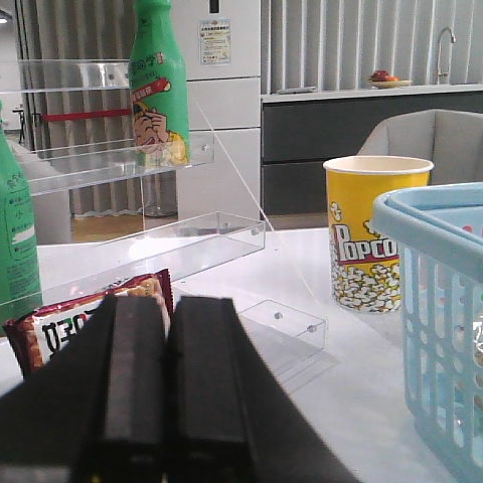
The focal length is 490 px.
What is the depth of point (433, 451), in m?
0.378
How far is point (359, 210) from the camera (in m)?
0.568
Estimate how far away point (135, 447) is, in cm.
6.9
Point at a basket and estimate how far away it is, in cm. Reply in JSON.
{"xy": [440, 303], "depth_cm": 33.9}
